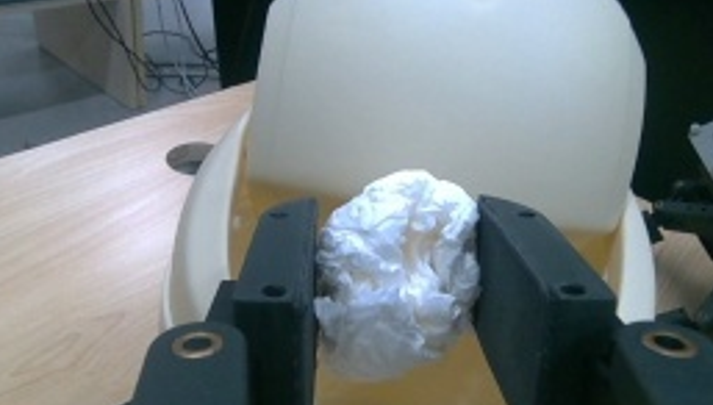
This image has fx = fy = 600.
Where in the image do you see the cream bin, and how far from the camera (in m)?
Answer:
(448, 59), 0.13 m
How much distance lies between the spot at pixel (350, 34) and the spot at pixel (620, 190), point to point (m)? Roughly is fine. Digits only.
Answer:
0.07
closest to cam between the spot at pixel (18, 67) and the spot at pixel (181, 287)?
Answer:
spot at pixel (181, 287)
